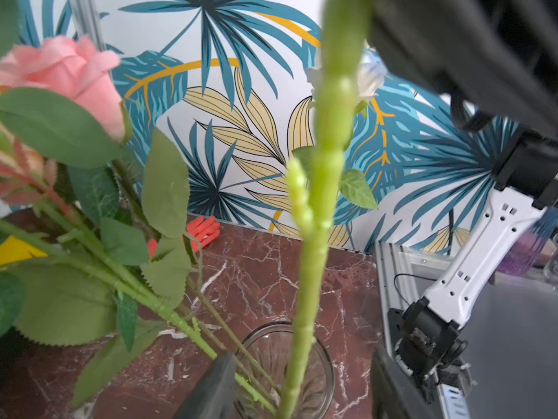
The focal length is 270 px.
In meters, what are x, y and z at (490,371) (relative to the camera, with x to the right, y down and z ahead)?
(0.406, 0.290, 0.496)

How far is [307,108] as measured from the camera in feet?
2.001

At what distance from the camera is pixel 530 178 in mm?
332

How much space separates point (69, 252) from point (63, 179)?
3.6 cm

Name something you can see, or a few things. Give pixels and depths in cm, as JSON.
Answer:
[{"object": "pink rose", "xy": [71, 74], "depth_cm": 14.3}]

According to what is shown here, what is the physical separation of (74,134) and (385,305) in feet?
2.031

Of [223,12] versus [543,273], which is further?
[543,273]

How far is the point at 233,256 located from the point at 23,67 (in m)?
0.560

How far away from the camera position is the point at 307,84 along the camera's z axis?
1.914ft

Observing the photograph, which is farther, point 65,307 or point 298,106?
point 298,106

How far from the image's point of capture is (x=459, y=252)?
38.6 centimetres

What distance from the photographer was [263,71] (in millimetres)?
590

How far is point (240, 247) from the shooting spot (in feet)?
2.272

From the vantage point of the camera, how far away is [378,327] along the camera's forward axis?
554 millimetres

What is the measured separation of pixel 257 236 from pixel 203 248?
0.460 ft

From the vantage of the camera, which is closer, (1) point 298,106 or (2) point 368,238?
(1) point 298,106

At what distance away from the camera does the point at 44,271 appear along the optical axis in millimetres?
147

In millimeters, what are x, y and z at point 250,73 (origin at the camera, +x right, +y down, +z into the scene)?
(-59, -280, 600)
